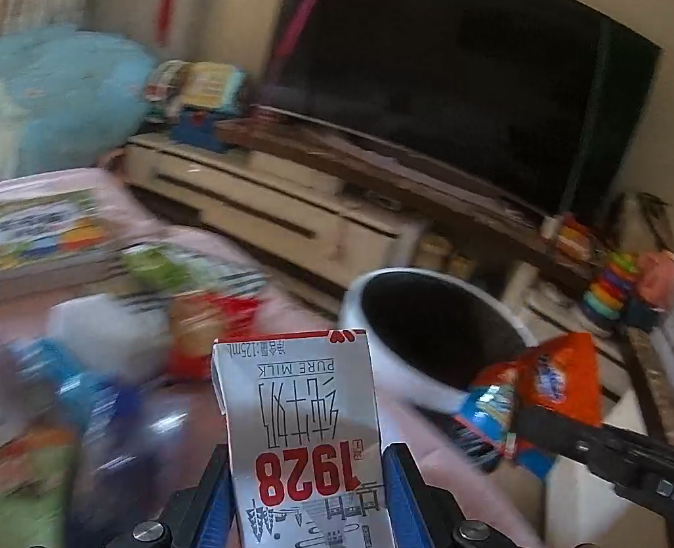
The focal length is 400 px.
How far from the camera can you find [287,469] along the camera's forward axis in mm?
96

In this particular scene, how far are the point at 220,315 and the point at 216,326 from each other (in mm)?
11

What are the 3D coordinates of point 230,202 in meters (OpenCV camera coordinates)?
(-0.356, -0.253, 1.336)

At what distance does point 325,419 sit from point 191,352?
0.180 meters

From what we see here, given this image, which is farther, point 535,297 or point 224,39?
point 224,39

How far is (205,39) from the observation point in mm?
1503

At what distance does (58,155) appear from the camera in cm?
117.8

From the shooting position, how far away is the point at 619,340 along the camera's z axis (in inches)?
30.21

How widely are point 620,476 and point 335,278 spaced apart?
45.33 inches

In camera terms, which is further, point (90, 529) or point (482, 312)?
point (482, 312)

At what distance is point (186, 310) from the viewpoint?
27.3cm

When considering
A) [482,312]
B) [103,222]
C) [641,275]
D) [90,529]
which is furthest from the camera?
[641,275]

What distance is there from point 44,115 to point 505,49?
1537 mm

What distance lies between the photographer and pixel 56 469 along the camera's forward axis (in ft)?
0.469

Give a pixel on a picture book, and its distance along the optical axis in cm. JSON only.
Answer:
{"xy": [37, 243], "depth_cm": 30.8}

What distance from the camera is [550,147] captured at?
1031mm

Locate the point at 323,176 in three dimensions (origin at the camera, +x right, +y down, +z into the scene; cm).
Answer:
(-3.7, -30.3, 122.8)

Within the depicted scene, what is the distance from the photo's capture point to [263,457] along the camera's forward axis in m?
0.095

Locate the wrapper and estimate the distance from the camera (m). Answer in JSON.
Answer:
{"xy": [542, 388], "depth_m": 0.184}

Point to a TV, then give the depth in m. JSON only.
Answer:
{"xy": [463, 73], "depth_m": 1.076}
